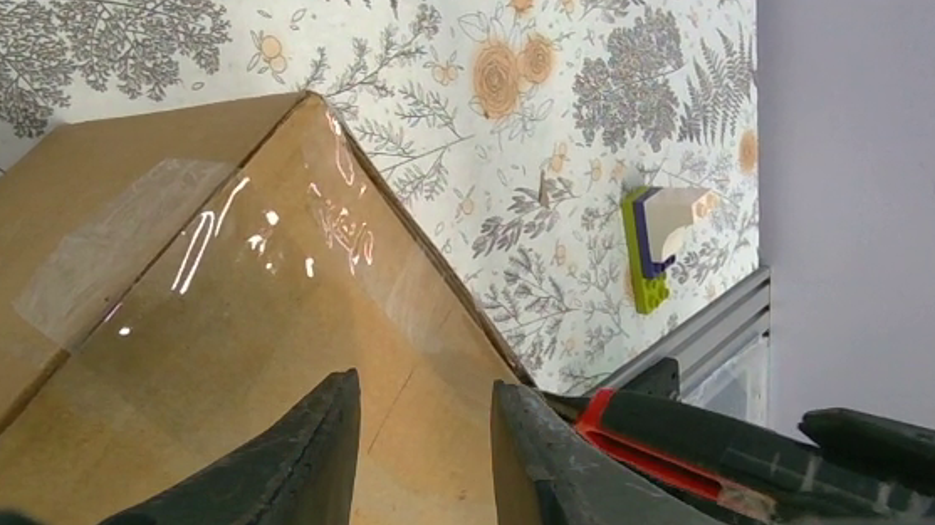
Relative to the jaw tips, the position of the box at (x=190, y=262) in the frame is higher.
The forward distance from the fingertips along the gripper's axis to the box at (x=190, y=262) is 0.016 m.
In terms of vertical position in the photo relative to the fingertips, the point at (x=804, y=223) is further up.
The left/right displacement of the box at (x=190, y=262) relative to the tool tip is 0.046 m to the left.
